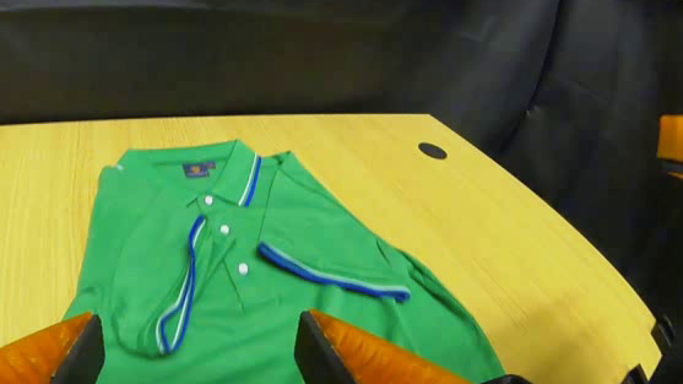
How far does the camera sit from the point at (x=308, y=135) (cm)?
Around 53.3 cm.
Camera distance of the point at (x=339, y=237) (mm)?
It's roughly 357 mm from the lens.
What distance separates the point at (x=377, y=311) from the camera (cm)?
I'd say 30.2 cm.
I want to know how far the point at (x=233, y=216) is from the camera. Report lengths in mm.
It's 341 mm away.
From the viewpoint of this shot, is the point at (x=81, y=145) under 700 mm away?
Yes
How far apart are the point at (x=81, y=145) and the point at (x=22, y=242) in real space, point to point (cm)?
I'd say 17.5 cm.
